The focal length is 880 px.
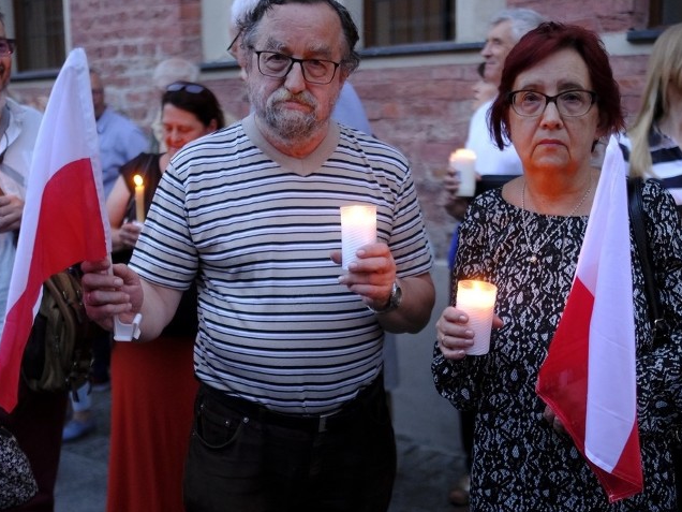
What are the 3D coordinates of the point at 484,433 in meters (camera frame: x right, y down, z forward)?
(0.38, 0.47, 2.34)

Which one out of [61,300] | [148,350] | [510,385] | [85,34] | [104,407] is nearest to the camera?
[510,385]

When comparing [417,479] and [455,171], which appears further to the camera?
[417,479]

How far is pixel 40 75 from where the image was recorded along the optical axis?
8049mm

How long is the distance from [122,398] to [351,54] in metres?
2.08

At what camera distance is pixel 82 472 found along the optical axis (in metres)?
5.05

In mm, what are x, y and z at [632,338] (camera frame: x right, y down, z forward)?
(653, 185, 1966)

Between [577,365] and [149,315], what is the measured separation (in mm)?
1083

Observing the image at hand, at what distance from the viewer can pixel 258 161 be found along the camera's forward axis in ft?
7.89

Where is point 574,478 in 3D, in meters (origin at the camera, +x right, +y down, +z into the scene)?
(0.59, 0.56, 2.21)

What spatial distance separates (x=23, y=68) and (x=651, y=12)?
616 cm

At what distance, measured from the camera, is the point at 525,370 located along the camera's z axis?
222cm

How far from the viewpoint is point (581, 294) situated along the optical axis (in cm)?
202

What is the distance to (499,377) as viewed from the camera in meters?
2.27

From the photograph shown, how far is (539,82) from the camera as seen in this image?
228 cm

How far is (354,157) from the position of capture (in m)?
2.50

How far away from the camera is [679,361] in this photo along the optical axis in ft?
7.00

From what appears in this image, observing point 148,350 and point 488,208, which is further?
point 148,350

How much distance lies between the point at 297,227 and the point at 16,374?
0.81 m

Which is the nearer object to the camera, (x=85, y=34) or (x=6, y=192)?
(x=6, y=192)

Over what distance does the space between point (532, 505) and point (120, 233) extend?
6.72 feet

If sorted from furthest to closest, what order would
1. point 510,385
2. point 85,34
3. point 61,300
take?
point 85,34 → point 61,300 → point 510,385

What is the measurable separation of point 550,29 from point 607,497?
121cm
